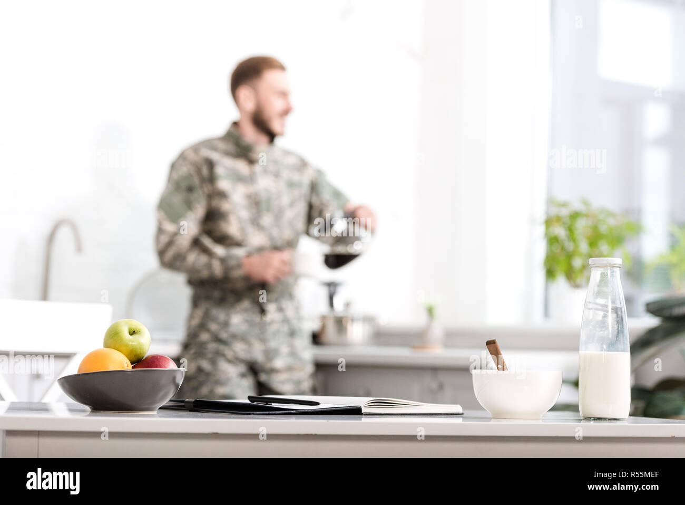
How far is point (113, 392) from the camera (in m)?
2.361
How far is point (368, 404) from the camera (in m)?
2.456
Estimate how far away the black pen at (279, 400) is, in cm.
246.7
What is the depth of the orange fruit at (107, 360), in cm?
239.7
